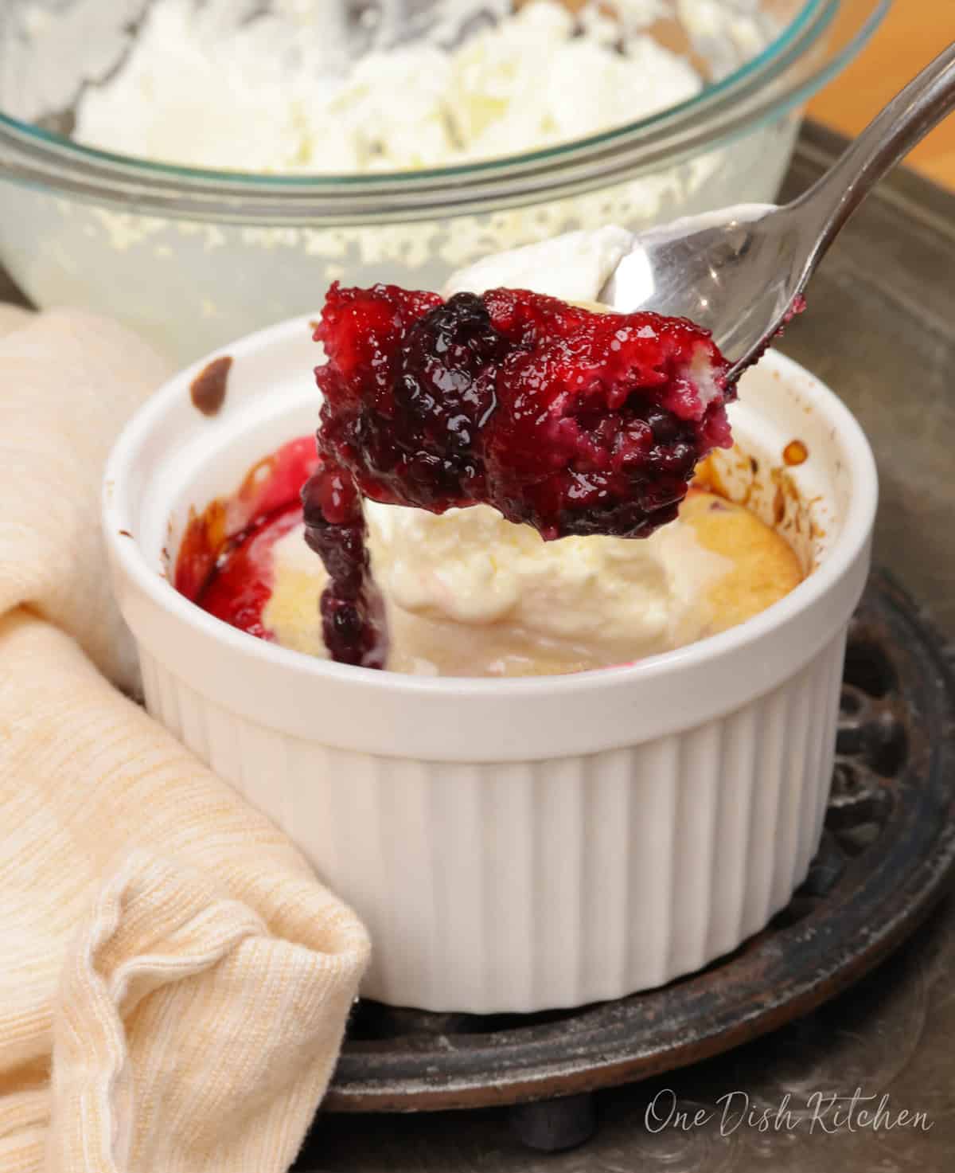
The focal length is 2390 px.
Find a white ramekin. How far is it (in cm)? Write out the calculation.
Position in the image: (515, 765)
Edge pixels: (128, 619), (825, 800)
Span in pixels = sqrt((825 - 128)**2 + (800 - 619)**2) = 720 px
Physical span ~ 9.2 cm
Distance = focal length * physical span / span in pixels = 2390 * 9.2 / 720 = 30.5 cm
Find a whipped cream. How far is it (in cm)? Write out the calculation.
Position in the image: (508, 594)
Edge pixels: (273, 587), (706, 597)
Span in pixels = sqrt((706 - 273)**2 + (597 - 587)**2) = 433 px
Physical span ~ 5.7 cm
Distance = focal length * physical span / span in pixels = 2390 * 5.7 / 433 = 31.5 cm
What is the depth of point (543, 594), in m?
0.31
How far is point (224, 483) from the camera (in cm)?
35.0
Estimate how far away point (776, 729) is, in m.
0.31
